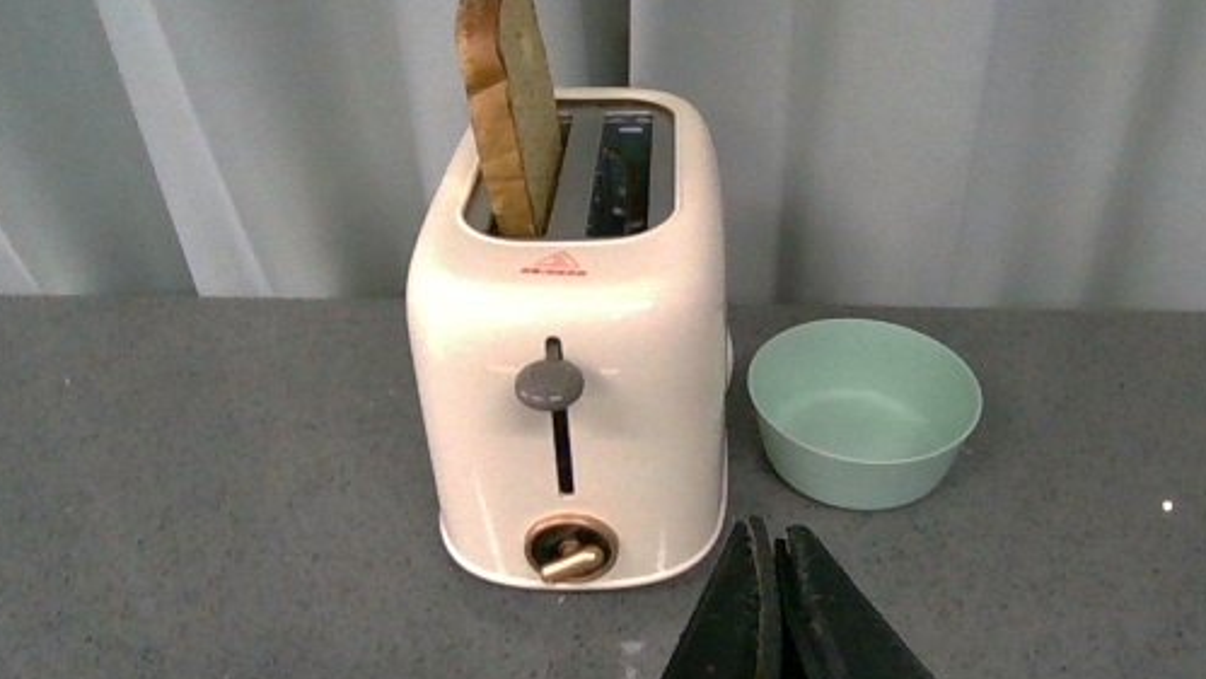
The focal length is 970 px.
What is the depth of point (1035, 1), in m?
0.530
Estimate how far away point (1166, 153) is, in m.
0.585
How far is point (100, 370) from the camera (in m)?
0.588
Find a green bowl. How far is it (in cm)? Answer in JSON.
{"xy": [864, 402], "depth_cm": 55.2}
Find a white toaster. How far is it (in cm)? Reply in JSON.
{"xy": [573, 353], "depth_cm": 34.7}
